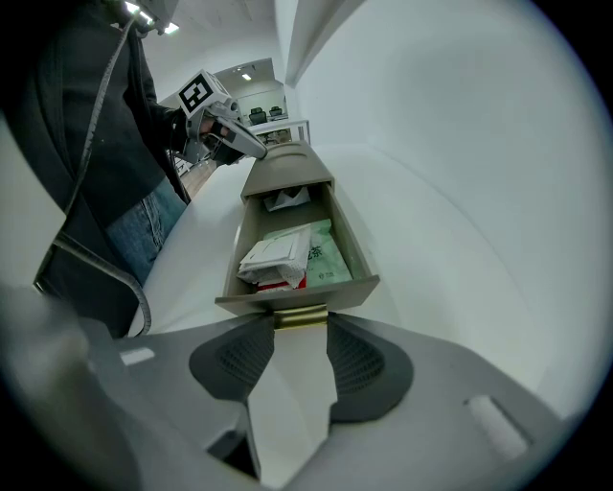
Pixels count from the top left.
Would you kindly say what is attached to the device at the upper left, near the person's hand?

A black-and-white square marker

How do the packets located at (x=286, y=256) and the drawer located at (x=286, y=295) compare, which is closer to the camera?

the drawer

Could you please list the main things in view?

There is an open drawer holding white and green packets, a gripper in front of it, a person in dark clothing holding another device, a cable, a white surface and some chairs in the background.

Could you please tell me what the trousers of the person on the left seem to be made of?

Blue denim

